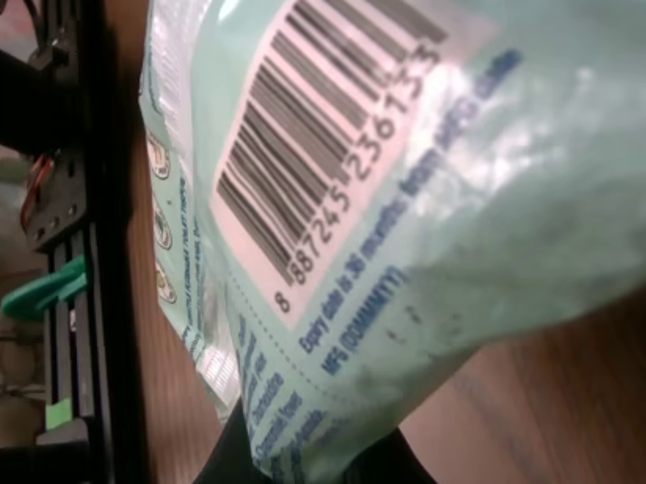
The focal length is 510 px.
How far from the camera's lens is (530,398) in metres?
0.196

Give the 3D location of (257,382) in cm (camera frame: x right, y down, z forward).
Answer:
(-0.8, 1.8, 6.5)

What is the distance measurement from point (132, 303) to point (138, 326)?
0.057 ft

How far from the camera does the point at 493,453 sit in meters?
0.198

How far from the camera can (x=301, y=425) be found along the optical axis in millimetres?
63

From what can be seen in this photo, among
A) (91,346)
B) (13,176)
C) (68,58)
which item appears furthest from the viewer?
(13,176)

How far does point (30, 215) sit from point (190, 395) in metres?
0.193

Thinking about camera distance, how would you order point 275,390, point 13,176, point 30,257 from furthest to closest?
point 30,257 > point 13,176 > point 275,390

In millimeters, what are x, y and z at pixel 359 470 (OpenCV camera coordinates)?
(4, 28, 63)

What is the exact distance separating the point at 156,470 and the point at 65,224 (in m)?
0.172

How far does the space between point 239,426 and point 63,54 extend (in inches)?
16.73

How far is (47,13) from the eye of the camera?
1.501 feet

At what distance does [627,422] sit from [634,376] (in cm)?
1.5

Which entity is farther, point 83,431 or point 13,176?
point 13,176

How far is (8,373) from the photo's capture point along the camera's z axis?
153.6 centimetres

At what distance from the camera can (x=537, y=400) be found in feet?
0.639

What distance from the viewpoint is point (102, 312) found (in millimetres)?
314

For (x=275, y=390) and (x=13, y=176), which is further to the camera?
(x=13, y=176)

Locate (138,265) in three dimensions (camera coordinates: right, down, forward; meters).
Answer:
(-0.122, 0.015, 0.331)

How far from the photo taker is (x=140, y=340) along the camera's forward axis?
0.313 meters

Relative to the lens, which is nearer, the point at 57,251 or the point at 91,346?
the point at 91,346

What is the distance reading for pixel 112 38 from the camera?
1.388 feet

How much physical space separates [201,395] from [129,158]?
186 mm
